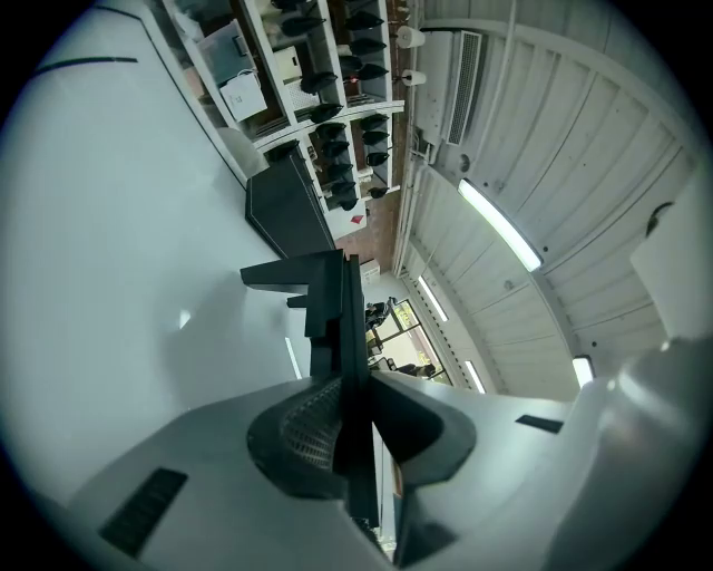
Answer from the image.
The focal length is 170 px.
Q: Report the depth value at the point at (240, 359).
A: Approximately 10.3 centimeters.
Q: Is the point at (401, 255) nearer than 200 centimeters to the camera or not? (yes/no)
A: No.
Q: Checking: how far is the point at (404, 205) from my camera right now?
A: Approximately 317.9 centimeters.
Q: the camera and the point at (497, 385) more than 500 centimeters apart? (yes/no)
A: No.
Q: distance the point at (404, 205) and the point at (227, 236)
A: Approximately 363.9 centimeters.
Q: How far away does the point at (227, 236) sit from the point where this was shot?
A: Approximately 14.4 centimeters.
